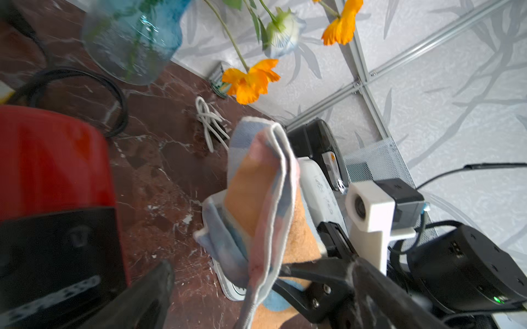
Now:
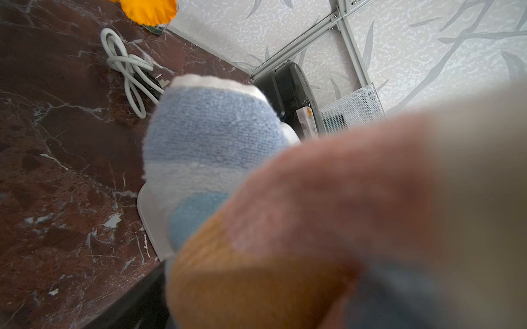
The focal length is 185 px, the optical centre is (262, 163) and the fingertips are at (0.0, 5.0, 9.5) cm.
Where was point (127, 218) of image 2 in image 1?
[195, 219]
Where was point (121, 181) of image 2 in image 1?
[194, 193]
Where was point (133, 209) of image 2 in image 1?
[199, 214]
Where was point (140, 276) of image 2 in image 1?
[198, 265]
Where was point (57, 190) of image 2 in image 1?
[163, 191]
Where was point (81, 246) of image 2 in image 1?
[170, 231]
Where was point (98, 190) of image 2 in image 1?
[182, 196]
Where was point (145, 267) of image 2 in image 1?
[202, 259]
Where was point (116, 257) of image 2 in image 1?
[186, 244]
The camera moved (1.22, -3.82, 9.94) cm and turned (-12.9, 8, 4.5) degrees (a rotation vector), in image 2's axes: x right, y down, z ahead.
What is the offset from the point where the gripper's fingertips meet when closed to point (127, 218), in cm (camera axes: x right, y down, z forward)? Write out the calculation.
Match in image 1: (195, 219)
Lens distortion: small
With the camera's turn undone = (195, 219) rotated by (12.9, -8, -4.5) degrees = (171, 184)
Parallax in x = 171 - 127 = 44 px
Pixels from centre = 171 - 262 = -91 px
Depth = (focal length · move right - pixels from centre · move ahead) / parallax = (185 · 1.22 - (-91) · 9.94) / 44 = (225.7 - (-904.54)) / 44 = 1130.24 / 44 = 25.7 cm
Right of the camera ≈ -18.8 cm
Down from the camera ≈ 7.2 cm
Offset = (right, down, depth) - fingertips = (-18.8, 7.2, 25.7) - (0.0, 5.0, 9.5) = (-18.8, 2.2, 16.2) cm
Between the fingers? no
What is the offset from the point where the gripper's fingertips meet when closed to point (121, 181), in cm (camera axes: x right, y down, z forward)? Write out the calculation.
Match in image 1: (194, 193)
Lens distortion: small
With the camera's turn undone = (194, 193) rotated by (12.9, -8, -4.5) degrees = (165, 158)
Parallax in x = 165 - 121 = 44 px
Pixels from centre = 165 - 262 = -97 px
Depth = (focal length · move right - pixels from centre · move ahead) / parallax = (185 · 1.22 - (-97) · 9.94) / 44 = (225.7 - (-964.18)) / 44 = 1189.88 / 44 = 27.0 cm
Right of the camera = (x - centre x) · depth / focal length = (121 - 262) · 27.0 / 185 = -20.6 cm
Down from the camera = (y - centre y) · depth / focal length = (181 - 163) · 27.0 / 185 = 2.6 cm
Offset = (right, down, depth) - fingertips = (-20.6, 2.6, 27.0) - (0.0, 5.0, 9.5) = (-20.6, -2.4, 17.5) cm
Between the fingers? no
